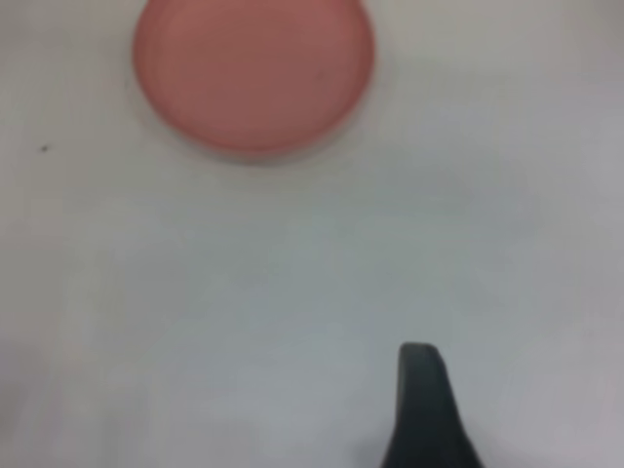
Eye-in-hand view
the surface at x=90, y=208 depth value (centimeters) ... 47.5
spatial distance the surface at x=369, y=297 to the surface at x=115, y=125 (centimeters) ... 25.4
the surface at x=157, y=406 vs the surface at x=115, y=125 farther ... surface at x=115, y=125
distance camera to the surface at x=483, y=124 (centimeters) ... 49.3
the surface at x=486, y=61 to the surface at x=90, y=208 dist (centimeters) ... 35.2
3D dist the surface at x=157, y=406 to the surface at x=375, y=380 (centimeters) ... 15.7
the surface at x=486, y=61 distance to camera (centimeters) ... 51.3
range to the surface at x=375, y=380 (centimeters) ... 42.9
